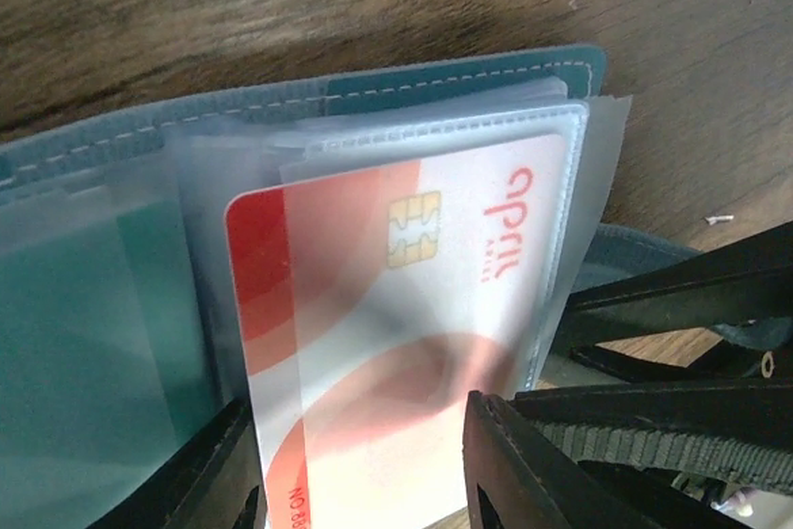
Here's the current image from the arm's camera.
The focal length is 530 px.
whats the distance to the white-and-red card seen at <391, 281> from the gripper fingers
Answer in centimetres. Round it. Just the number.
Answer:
3
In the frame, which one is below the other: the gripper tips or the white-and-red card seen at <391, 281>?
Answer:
the gripper tips
